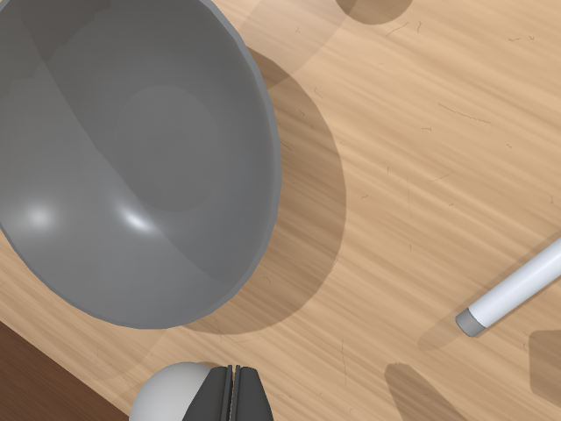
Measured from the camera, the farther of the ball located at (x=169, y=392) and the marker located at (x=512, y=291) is the ball.
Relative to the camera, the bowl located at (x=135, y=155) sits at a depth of 10.0 inches.
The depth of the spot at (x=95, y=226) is 10.1 inches.
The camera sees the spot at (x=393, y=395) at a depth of 9.5 inches.
